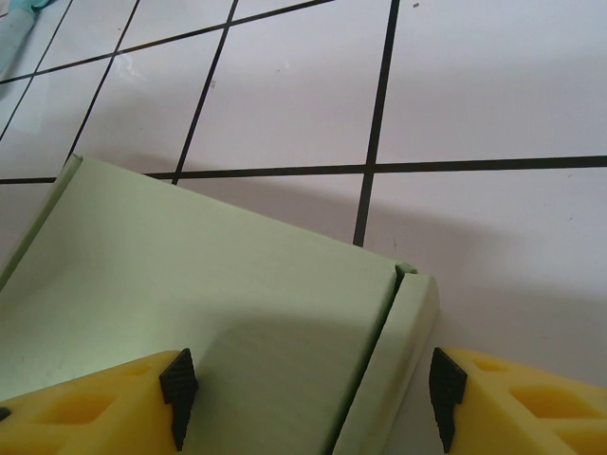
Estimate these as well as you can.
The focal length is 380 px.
Depth aside, aligning with the blue toy trowel needs a move of twenty-six centimetres left and nine centimetres up.
For the fingertips to be even with the blue toy trowel, the arm must advance thirty-one centimetres.
Going by the hand-eye camera, the hand must shift toward the pale green paper box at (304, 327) up.
